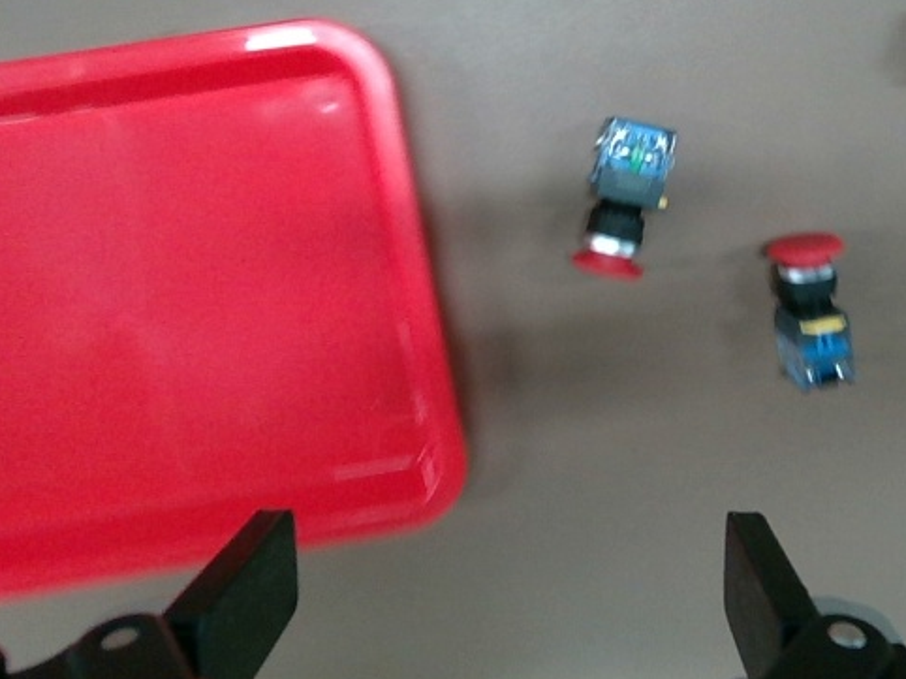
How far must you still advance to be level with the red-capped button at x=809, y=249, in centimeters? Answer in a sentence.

The along-axis distance from the fingertips to the red-capped button at x=809, y=249 works out to 23 centimeters.

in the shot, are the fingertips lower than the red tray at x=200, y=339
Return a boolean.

True.

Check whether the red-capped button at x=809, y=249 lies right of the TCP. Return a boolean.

true

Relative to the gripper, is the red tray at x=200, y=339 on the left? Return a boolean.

true

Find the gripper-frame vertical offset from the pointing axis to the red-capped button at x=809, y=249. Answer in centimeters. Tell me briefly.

Move 4 centimeters up.

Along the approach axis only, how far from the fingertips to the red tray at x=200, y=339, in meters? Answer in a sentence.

For the fingertips to be even with the red tray at x=200, y=339, the arm must advance 0.22 meters.

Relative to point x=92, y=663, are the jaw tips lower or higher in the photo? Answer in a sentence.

The jaw tips are higher in the photo.

